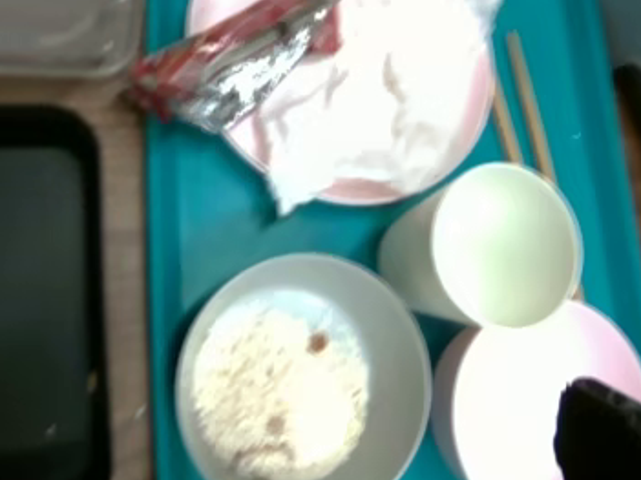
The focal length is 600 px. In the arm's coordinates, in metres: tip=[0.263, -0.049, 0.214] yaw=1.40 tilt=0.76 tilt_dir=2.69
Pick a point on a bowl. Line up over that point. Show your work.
Bowl: pixel (316, 287)
Where the gripper would land: (163, 367)
Gap right in the picture ≈ 0.076 m
Gap up in the picture ≈ 0.042 m
Picture right, in the arm's axes = (cos(yaw), sin(yaw)) = (cos(1.40), sin(1.40)) = (0.170, 0.985)
Picture up, in the arm's axes = (-sin(yaw), cos(yaw)) = (-0.985, 0.170)
Move = gap right × picture right + gap up × picture up = 0.076 × (0.170, 0.985) + 0.042 × (-0.985, 0.170) = (-0.028, 0.082) m
Target = tip + move = (0.263, -0.049) + (-0.028, 0.082) = (0.235, 0.033) m
Length of the move = √((-0.028)² + 0.082²) = 0.087 m
Lined up already (within 0.02 m)? 0.087 ≥ 0.02, so no
